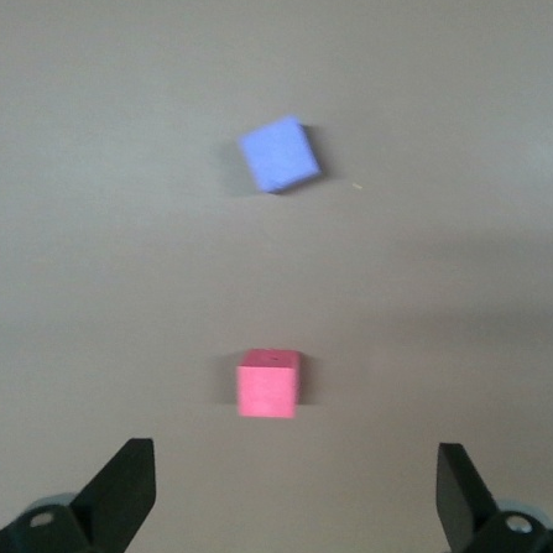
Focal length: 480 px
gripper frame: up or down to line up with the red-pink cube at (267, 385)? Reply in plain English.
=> In the gripper's own frame, pointing straight at the red-pink cube at (267, 385) requires the gripper to move down.
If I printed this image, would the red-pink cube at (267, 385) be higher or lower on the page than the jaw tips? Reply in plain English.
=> The red-pink cube at (267, 385) is higher in the image.
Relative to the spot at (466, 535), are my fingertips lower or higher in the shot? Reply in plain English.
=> The fingertips are higher in the shot.
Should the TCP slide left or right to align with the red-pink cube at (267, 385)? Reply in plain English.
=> Left, judging by the image.
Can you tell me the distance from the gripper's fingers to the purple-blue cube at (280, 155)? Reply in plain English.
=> The fingertips are 37.3 cm from the purple-blue cube at (280, 155).
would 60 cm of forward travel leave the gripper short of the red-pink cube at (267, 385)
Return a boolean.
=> False
